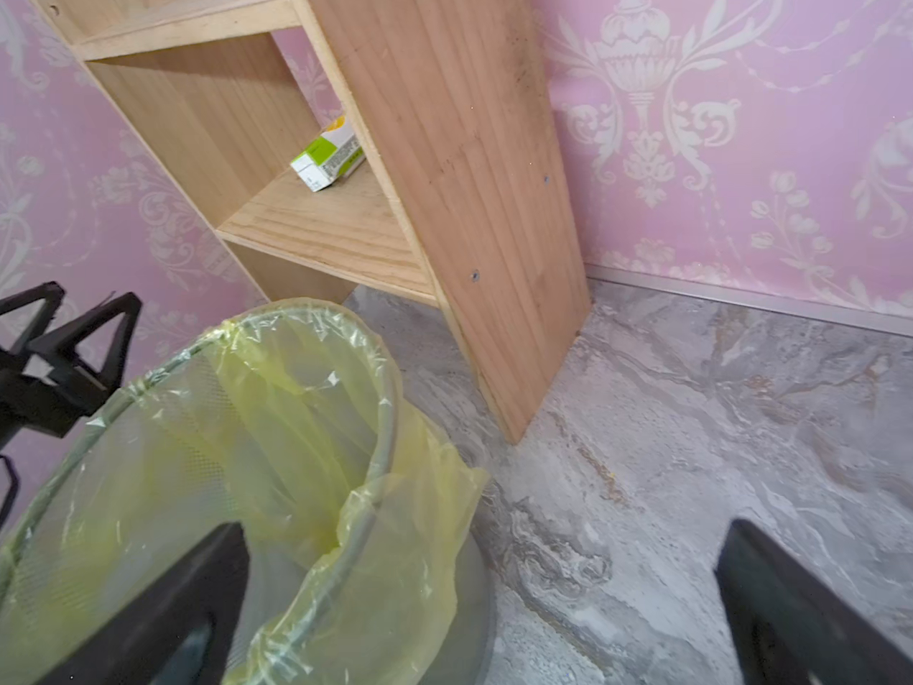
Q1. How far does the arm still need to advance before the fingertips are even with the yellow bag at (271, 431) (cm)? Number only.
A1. 22.3

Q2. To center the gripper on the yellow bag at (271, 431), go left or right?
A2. left

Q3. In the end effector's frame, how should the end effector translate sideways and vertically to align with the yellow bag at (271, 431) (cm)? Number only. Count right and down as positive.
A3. (-16.2, 18.3)

